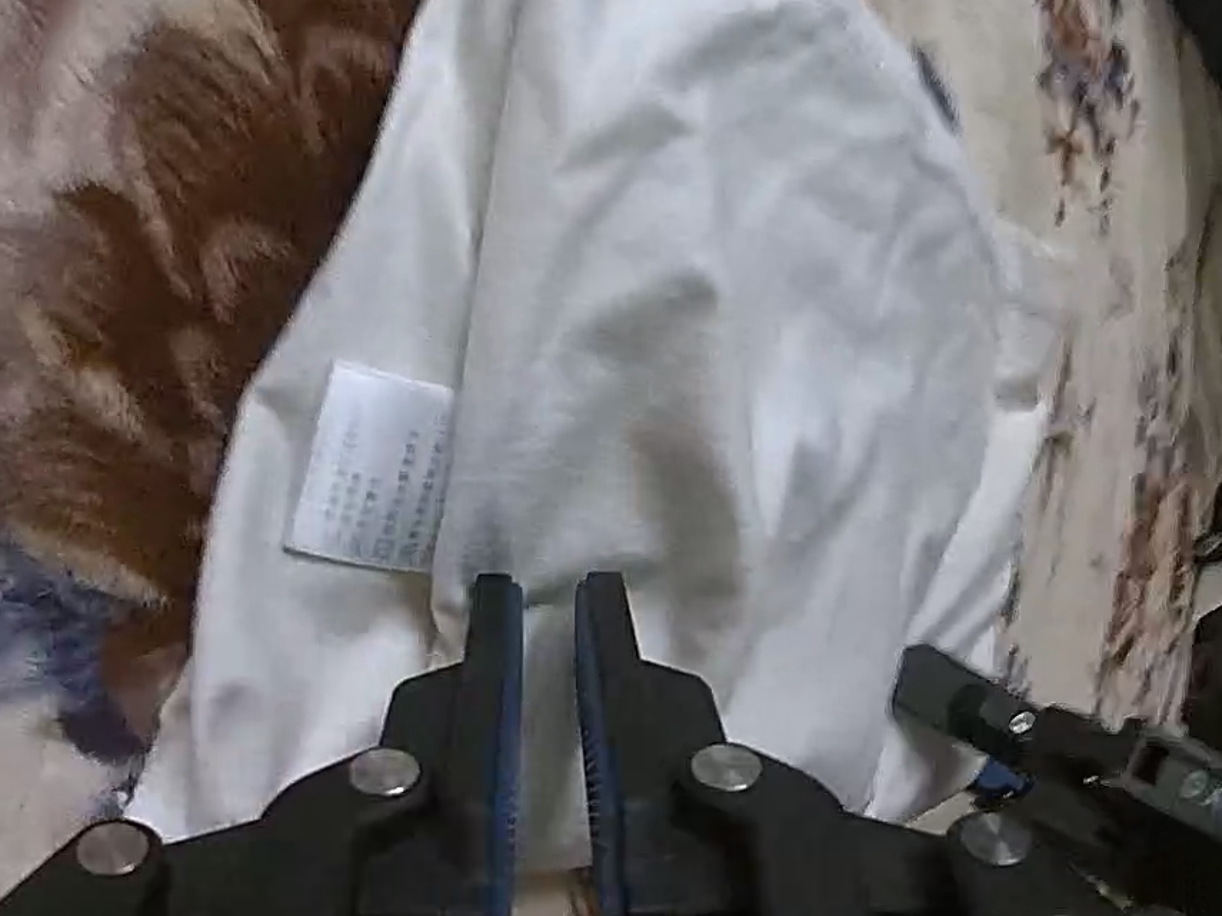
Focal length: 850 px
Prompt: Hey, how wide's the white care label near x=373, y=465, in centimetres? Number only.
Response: 2.0

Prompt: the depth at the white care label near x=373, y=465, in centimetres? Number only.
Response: 11.8

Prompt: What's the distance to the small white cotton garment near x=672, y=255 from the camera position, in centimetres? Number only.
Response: 12.6

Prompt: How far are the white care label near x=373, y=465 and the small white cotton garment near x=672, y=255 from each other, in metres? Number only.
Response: 0.054

